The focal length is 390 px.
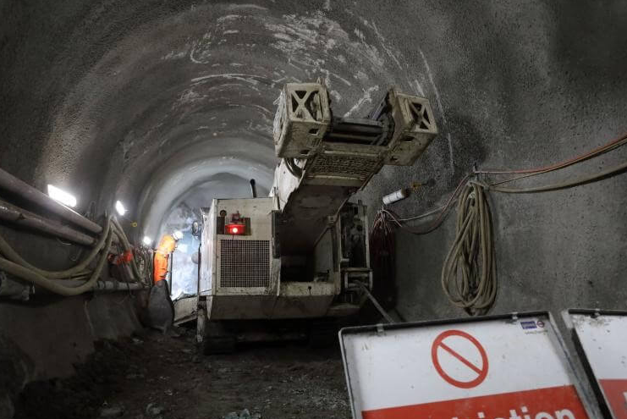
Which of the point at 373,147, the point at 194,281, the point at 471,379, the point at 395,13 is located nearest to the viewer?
the point at 471,379

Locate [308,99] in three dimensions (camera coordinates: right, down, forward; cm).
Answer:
(-4, -79, 280)

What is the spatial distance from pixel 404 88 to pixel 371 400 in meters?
3.69

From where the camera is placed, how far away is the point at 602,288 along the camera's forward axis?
250 centimetres

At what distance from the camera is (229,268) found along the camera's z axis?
4779mm

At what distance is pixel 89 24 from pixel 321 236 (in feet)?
10.9

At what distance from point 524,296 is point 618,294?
0.80 meters

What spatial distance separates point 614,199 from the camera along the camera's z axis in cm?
243

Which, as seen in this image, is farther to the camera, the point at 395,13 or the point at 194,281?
the point at 194,281

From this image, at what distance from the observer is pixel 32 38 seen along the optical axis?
2.81 meters

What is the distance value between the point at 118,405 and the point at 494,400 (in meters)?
3.23

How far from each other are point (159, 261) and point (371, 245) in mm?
6467

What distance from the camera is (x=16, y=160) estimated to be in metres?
3.22

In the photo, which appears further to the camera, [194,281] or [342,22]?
[194,281]

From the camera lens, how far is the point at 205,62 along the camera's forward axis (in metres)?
5.02

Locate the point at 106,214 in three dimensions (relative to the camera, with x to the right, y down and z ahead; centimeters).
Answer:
(-306, 7, 569)

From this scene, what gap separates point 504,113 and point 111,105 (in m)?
4.07

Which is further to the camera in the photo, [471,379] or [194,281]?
[194,281]

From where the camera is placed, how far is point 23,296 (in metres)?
3.12

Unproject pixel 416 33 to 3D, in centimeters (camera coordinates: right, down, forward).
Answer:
(100, -172, 382)

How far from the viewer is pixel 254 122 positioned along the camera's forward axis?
721 centimetres

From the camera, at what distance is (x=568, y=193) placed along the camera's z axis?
2.78m

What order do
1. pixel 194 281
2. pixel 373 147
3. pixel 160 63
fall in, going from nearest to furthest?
pixel 373 147 → pixel 160 63 → pixel 194 281
